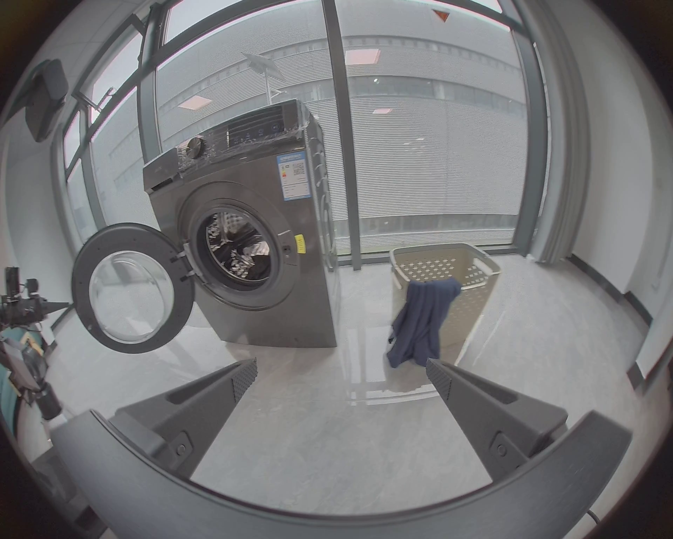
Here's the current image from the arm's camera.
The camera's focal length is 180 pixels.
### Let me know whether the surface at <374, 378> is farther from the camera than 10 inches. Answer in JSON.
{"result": true}

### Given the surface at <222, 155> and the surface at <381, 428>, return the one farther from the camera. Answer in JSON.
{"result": "surface at <381, 428>"}

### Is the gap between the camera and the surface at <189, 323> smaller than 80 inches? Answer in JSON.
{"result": true}

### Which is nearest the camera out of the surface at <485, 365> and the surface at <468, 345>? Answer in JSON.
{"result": "surface at <485, 365>"}

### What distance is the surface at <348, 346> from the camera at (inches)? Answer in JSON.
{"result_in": 29.3}

